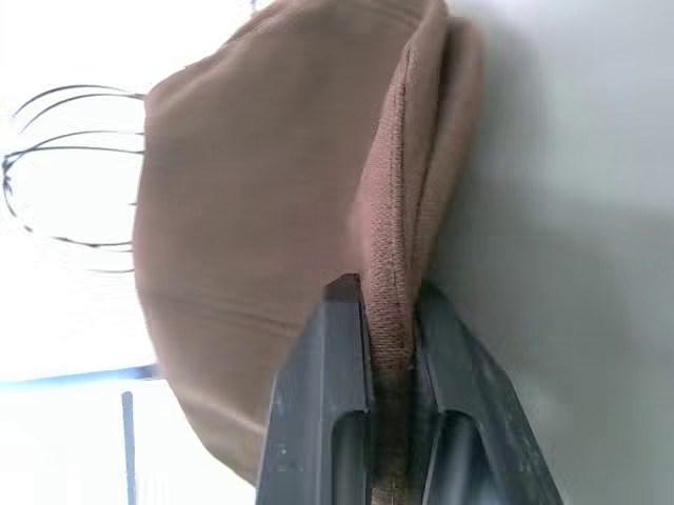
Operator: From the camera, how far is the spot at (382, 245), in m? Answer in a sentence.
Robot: The spot at (382, 245) lies at roughly 0.073 m from the camera.
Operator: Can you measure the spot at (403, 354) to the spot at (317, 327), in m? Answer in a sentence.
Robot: A string stretched from the spot at (403, 354) to the spot at (317, 327) would measure 0.015 m.
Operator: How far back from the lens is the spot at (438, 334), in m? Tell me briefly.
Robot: The scene depth at the spot at (438, 334) is 0.068 m.
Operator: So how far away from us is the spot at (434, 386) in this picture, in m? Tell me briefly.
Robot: The spot at (434, 386) sits 0.062 m from the camera.
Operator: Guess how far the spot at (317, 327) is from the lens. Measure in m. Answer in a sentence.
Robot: The spot at (317, 327) has a depth from the camera of 0.069 m.
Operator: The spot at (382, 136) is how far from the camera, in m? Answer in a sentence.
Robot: By my estimate, the spot at (382, 136) is 0.083 m from the camera.
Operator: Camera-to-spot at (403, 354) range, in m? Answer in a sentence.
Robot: Along the camera's viewing axis, the spot at (403, 354) is 0.070 m out.
